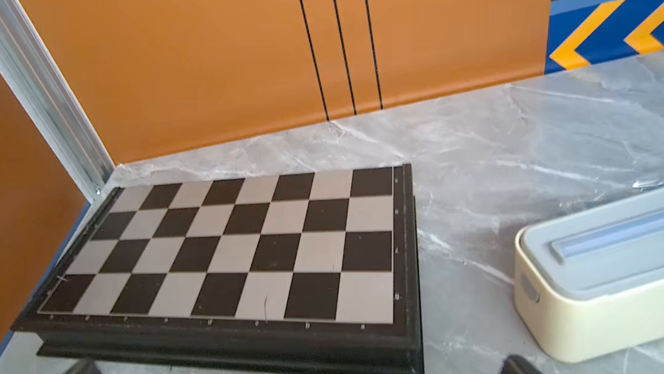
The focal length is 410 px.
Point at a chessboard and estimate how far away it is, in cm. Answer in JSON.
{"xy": [244, 271], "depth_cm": 30.5}
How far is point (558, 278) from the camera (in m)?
0.217
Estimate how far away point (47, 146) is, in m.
0.514
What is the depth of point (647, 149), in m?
0.353
